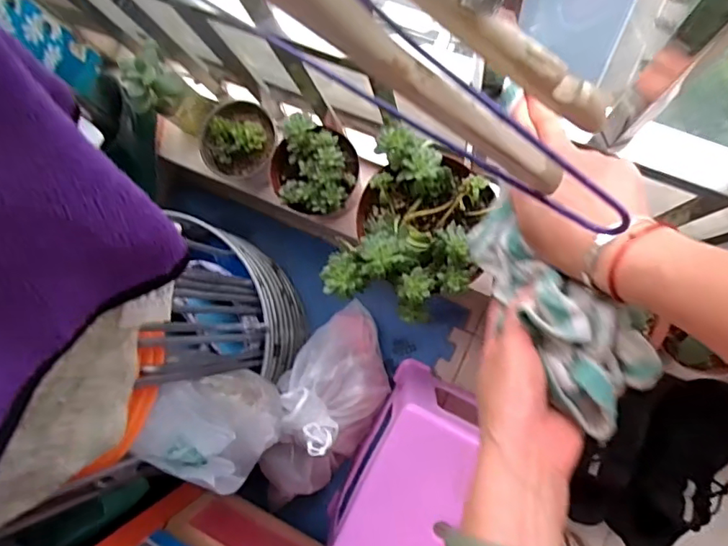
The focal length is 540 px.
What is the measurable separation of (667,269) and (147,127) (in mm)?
788

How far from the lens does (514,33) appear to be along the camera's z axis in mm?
227

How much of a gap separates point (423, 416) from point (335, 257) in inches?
8.57

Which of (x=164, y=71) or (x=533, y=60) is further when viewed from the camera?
(x=164, y=71)

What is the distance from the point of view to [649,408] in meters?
0.717

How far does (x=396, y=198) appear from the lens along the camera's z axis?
25.91 inches

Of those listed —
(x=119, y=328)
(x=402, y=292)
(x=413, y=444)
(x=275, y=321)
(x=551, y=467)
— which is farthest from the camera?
(x=275, y=321)

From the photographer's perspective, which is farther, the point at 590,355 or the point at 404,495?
the point at 404,495

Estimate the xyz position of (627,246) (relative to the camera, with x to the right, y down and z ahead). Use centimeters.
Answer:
(15.3, -1.5, 31.5)

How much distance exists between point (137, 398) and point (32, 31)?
0.552 metres

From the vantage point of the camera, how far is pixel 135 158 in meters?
0.808

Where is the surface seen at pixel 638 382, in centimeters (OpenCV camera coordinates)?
(16.8, 6.7, 33.2)

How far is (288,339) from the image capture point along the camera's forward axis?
2.676ft

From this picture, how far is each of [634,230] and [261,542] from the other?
0.619m

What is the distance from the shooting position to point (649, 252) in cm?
30.2

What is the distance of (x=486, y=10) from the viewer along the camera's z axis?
0.220 meters

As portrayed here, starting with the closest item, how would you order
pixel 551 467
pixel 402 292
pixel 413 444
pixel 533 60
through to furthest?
pixel 533 60, pixel 551 467, pixel 402 292, pixel 413 444

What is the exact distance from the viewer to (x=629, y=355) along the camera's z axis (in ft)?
1.080

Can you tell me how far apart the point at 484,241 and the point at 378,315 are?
460 millimetres

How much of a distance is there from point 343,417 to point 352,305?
0.657 feet

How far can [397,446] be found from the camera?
2.135 feet

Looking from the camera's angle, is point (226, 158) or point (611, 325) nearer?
point (611, 325)

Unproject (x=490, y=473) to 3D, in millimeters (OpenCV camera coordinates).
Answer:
(71, 112, 304)
